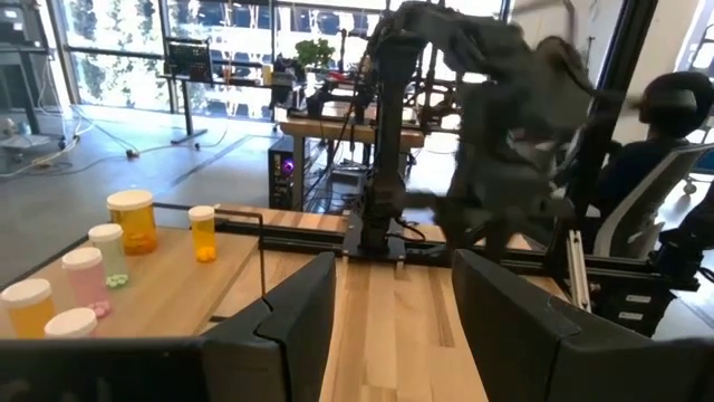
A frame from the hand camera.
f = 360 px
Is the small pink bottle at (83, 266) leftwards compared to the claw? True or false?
true
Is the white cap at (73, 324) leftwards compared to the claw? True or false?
true
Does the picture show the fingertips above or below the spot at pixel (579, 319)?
above
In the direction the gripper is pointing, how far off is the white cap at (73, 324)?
9.4 cm
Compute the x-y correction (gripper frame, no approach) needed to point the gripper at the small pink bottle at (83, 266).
24.4 cm left; 9.6 cm down
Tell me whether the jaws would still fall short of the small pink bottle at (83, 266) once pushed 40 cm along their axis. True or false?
false
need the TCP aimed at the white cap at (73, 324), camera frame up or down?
down
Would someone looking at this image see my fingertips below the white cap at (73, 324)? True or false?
false
